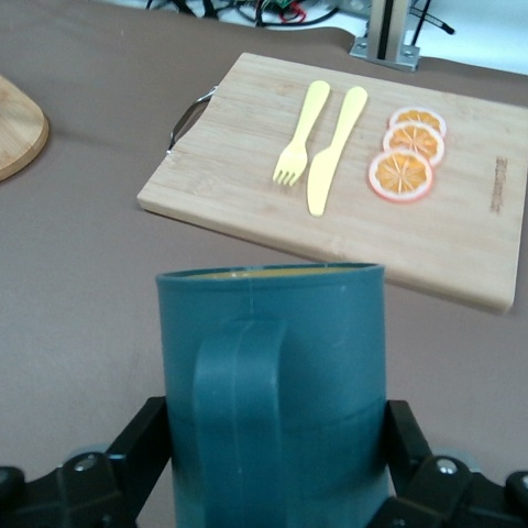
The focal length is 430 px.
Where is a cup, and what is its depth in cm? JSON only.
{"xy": [273, 349], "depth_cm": 10.3}
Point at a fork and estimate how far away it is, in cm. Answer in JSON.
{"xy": [293, 160], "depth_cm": 39.3}
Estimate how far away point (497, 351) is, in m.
0.315
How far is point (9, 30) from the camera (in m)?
0.563
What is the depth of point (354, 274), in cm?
12.2
